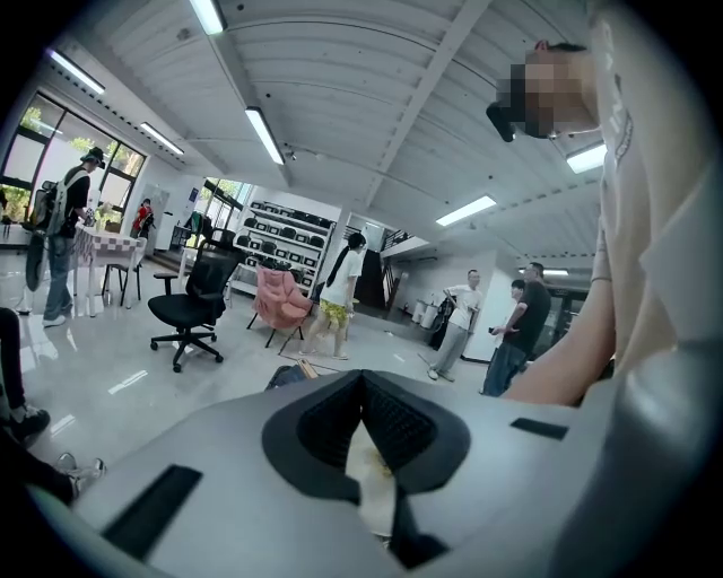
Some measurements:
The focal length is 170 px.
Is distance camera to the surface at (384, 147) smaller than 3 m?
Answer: Yes
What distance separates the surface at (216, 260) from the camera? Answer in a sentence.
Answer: The camera is 1.27 m from the surface at (216, 260).
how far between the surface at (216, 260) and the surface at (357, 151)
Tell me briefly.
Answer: Best guess: 2.33 m.
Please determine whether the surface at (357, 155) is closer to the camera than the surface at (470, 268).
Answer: Yes
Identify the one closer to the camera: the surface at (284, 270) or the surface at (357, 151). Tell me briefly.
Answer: Closer: the surface at (357, 151)
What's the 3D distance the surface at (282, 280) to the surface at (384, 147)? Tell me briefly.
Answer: About 2.37 m.
